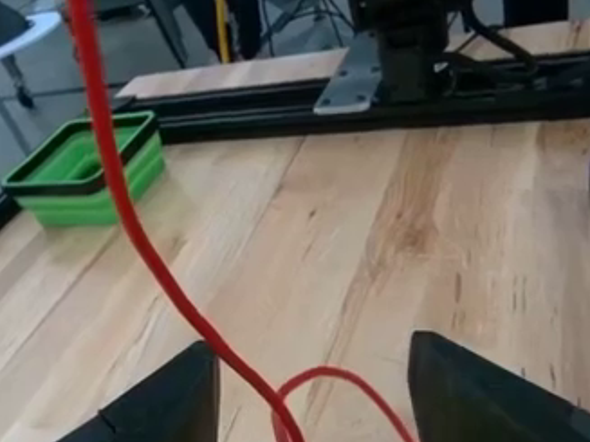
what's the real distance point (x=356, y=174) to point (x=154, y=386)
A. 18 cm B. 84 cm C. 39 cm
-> C
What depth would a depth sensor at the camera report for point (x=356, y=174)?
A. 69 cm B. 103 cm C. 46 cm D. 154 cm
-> C
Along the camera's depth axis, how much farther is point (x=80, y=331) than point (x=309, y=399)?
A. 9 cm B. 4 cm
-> A
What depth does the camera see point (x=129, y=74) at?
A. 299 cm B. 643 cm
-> A
